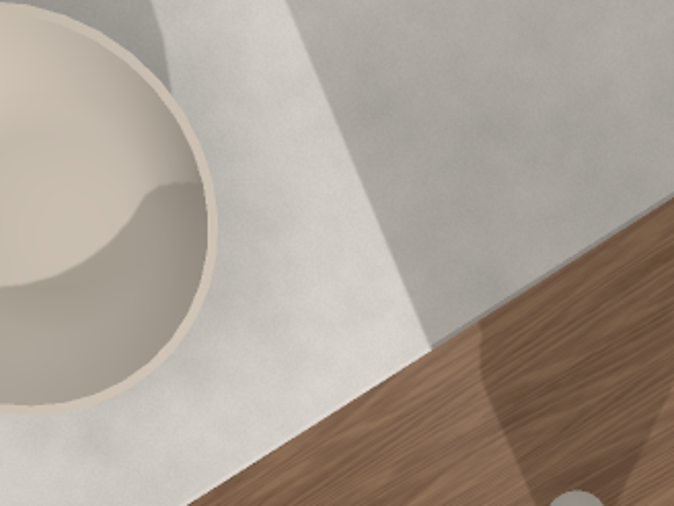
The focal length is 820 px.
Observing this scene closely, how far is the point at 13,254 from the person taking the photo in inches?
11.60

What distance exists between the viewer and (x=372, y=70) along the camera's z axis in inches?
11.01

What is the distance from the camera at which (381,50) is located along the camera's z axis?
0.28m

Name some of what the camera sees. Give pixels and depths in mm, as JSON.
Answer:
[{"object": "bowl", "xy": [9, 208], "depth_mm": 293}]

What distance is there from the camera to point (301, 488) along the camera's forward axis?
116.9 cm
